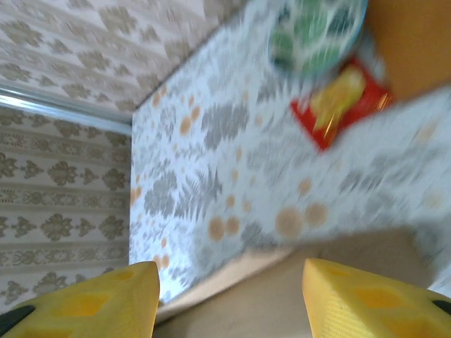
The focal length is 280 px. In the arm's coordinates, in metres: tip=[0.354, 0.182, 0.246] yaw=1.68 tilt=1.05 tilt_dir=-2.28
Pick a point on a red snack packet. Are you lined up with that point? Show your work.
Red snack packet: pixel (354, 96)
Spot straight below the gripper: (433, 248)
Offset right in the picture ≈ -0.038 m
Offset up in the picture ≈ 0.157 m
Picture right, in the arm's axes = (cos(yaw), sin(yaw)) = (cos(1.68), sin(1.68)) = (-0.109, 0.994)
Picture up, in the arm's axes = (-sin(yaw), cos(yaw)) = (-0.994, -0.109)
Move = offset right × picture right + offset up × picture up = -0.038 × (-0.109, 0.994) + 0.157 × (-0.994, -0.109) = (-0.152, -0.055) m
New position = tip + move = (0.354, 0.182) + (-0.152, -0.055) = (0.202, 0.127) m
Distance to move = √((-0.152)² + (-0.055)²) = 0.162 m
Lined up (within 0.02 m)? 0.162 ≥ 0.02, so no
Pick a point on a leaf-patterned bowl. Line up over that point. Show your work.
Leaf-patterned bowl: pixel (313, 34)
Spot straight below the gripper: (433, 248)
Offset right in the picture ≈ -0.079 m
Offset up in the picture ≈ 0.266 m
Picture right, in the arm's axes = (cos(yaw), sin(yaw)) = (cos(1.68), sin(1.68)) = (-0.109, 0.994)
Picture up, in the arm's axes = (-sin(yaw), cos(yaw)) = (-0.994, -0.109)
Move = offset right × picture right + offset up × picture up = -0.079 × (-0.109, 0.994) + 0.266 × (-0.994, -0.109) = (-0.256, -0.108) m
New position = tip + move = (0.354, 0.182) + (-0.256, -0.108) = (0.098, 0.074) m
Distance to move = √((-0.256)² + (-0.108)²) = 0.278 m
Lined up to begin with (within 0.02 m)? 0.278 ≥ 0.02, so no
